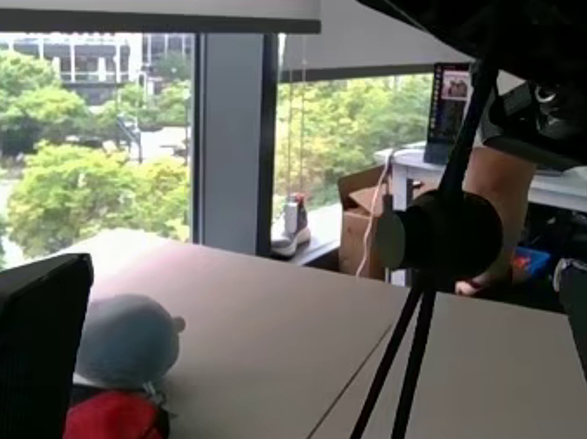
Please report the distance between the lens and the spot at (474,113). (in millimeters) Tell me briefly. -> From where the picture was taken, the spot at (474,113) is about 119 millimeters away.
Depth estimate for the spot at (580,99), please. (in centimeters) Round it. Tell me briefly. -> The spot at (580,99) lies at roughly 14 centimeters from the camera.
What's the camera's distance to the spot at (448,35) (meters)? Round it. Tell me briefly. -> In camera coordinates, the spot at (448,35) has a depth of 0.12 meters.
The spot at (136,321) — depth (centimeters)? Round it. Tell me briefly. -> The spot at (136,321) appears at a camera distance of 46 centimeters.
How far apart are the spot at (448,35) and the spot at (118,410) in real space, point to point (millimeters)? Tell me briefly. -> Between the spot at (448,35) and the spot at (118,410), the distance is 327 millimeters.
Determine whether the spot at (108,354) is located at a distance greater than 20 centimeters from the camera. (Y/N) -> Y
